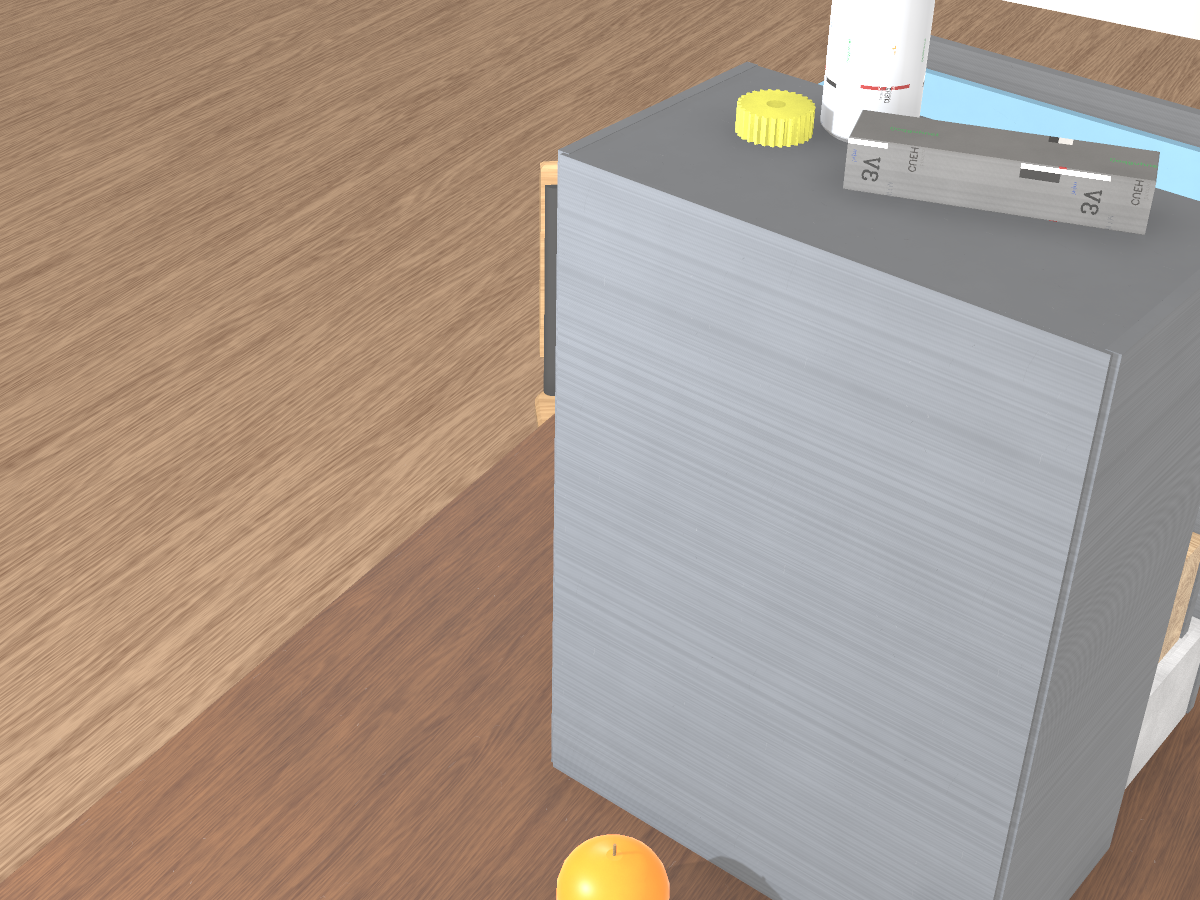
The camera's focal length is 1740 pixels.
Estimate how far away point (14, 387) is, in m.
3.61
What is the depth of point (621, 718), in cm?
135.2
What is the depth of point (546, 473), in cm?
179.8
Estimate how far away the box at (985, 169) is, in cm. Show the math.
True size ≈ 18.6 cm
Endpoints: (847, 150), (1153, 193)
Size in pixels = sqrt((1153 - 847)^2 + (193 - 150)^2) = 309 px
Distance from the camera = focal length * true size / size in pixels = 1740 * 18.6 / 309 = 104.7 cm
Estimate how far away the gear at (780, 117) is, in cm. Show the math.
True size ≈ 5.1 cm
Endpoints: (736, 115), (813, 120)
Size in pixels = sqrt((813 - 736)^2 + (120 - 115)^2) = 77 px
Distance from the camera = focal length * true size / size in pixels = 1740 * 5.1 / 77 = 115.2 cm
